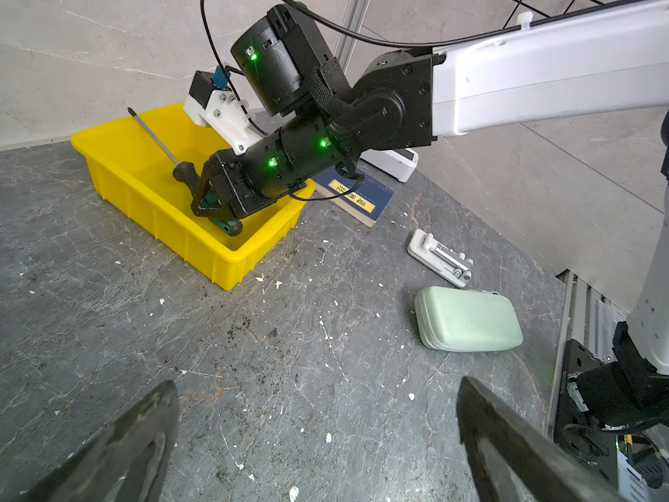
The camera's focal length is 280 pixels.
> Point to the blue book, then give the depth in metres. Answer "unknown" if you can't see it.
(x=356, y=195), 0.53 metres
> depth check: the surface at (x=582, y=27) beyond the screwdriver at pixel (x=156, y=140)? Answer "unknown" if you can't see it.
No
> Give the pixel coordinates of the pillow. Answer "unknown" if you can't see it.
unknown
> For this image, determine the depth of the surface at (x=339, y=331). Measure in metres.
0.36 metres
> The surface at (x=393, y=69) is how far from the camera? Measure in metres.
0.20 metres
